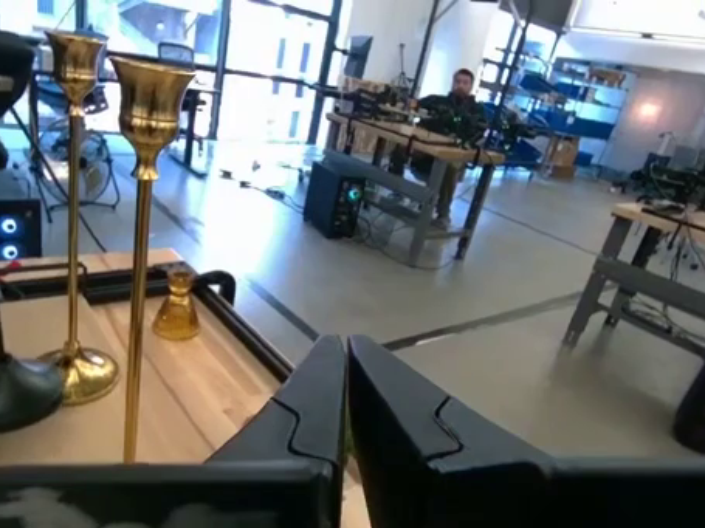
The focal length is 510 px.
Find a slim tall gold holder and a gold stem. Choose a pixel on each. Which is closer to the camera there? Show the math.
Slim tall gold holder: at (87, 366), depth: about 37.6 cm
Gold stem: at (140, 279), depth: about 22.8 cm
Compare the depths: 22.8 < 37.6
Closer to the camera: gold stem
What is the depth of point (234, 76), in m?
5.06
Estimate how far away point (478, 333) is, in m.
2.81
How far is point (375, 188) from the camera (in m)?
3.86
